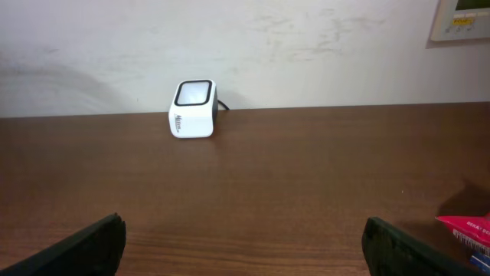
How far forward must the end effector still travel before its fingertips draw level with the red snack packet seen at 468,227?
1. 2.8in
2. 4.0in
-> 2
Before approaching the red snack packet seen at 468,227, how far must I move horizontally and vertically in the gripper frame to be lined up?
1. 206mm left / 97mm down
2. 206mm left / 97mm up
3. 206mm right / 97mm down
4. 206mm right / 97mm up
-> 3
